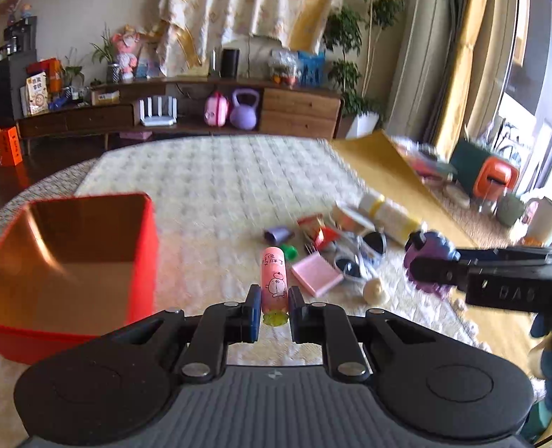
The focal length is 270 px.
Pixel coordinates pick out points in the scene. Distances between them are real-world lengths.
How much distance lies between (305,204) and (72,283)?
0.341 meters

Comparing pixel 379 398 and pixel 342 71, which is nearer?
pixel 379 398

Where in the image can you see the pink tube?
[273, 282]

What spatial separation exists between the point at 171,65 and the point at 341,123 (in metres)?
1.227

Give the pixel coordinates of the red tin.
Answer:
[146,260]

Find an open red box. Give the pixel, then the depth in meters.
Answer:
(81,254), 0.253 meters

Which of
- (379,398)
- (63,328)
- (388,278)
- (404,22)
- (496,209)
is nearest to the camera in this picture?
(379,398)

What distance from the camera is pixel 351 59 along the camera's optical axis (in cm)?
153.5

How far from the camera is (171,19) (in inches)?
47.30

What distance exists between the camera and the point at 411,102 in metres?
1.498

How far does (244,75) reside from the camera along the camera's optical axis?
170.5 centimetres

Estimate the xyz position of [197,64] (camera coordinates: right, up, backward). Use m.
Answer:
(-0.527, 1.078, -1.511)

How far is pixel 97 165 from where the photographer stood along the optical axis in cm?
42.9

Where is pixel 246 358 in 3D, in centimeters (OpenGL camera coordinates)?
(-2.5, -11.4, -20.4)

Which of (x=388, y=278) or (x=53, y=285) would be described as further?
(x=388, y=278)

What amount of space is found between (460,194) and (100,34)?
2334 millimetres

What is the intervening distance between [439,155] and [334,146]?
30.0 cm

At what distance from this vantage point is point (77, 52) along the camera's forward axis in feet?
4.288

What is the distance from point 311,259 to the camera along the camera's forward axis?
0.973ft

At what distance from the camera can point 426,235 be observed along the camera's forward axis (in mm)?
189
